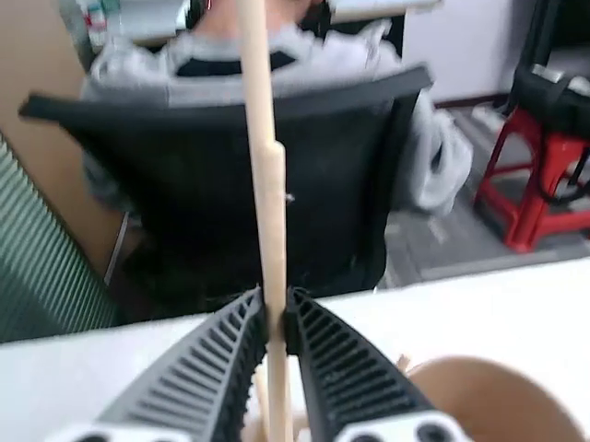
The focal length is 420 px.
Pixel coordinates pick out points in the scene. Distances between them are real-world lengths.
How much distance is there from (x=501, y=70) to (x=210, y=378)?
9.194 feet

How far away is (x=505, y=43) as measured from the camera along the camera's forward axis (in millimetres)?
2341

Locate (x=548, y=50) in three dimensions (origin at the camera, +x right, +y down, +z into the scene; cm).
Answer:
(131.2, -89.4, 215.5)

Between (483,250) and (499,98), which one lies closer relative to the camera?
(483,250)

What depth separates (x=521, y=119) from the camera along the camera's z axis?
1.493 m

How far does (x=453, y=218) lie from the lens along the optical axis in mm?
1751

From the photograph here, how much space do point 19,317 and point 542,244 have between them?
1.691 meters

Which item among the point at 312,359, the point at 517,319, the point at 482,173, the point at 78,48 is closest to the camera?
the point at 312,359

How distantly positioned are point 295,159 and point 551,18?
86.69 inches

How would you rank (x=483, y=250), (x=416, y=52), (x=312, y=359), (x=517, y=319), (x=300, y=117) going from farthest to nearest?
(x=416, y=52) > (x=483, y=250) > (x=300, y=117) > (x=517, y=319) > (x=312, y=359)

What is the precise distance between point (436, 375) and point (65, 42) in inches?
57.85

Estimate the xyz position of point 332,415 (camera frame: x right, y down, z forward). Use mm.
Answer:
(7, 39, 83)

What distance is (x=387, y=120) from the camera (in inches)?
21.32

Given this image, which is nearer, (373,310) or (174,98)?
(373,310)

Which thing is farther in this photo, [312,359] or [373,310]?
[373,310]

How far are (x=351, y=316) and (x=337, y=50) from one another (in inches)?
12.33

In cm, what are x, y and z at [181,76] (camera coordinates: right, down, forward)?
(-14.3, -18.3, 52.3)

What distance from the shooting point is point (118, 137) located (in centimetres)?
50.7

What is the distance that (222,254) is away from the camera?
690mm

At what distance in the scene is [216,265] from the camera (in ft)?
2.326

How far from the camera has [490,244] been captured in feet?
5.326

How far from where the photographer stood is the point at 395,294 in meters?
0.426

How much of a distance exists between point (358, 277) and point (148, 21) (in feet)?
4.553
